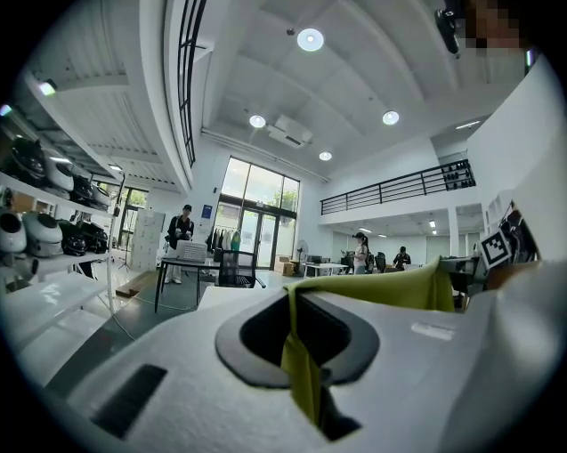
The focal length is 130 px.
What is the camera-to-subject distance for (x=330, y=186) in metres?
6.342

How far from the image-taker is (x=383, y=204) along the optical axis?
12.997 feet

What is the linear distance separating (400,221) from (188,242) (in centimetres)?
599.8

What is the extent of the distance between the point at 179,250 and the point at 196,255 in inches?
9.53

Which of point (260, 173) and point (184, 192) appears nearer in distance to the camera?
point (184, 192)

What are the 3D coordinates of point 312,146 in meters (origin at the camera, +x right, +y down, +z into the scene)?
(1.269, -3.509, 5.275)

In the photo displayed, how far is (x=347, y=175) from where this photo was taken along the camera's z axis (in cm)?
553.7

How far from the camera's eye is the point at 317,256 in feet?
18.106

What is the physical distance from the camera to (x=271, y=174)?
572.2 cm

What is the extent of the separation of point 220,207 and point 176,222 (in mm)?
2268

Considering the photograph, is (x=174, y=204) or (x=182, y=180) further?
(x=174, y=204)

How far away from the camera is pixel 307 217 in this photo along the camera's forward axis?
6211 millimetres

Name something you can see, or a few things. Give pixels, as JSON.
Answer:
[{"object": "cloth", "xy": [301, 373]}]

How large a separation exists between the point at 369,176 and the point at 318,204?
9.099 feet

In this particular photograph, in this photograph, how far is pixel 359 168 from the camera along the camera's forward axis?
16.559ft

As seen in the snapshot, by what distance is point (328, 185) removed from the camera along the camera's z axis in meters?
6.490

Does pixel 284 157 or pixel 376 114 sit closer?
pixel 376 114

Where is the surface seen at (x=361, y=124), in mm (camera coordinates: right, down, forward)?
(2788, -3676, 3673)
